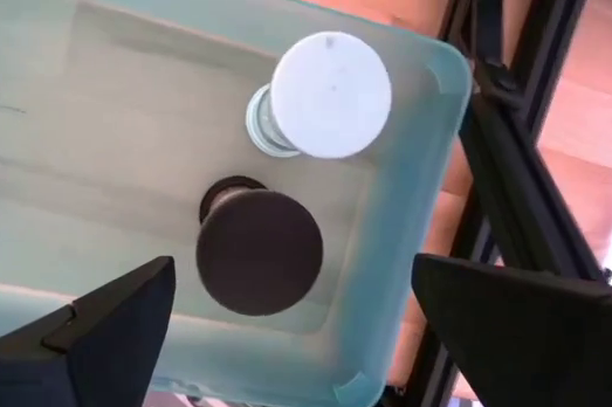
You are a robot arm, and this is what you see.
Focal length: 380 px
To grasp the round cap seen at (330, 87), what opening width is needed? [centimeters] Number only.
4.3
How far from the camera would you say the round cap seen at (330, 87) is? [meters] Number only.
0.134
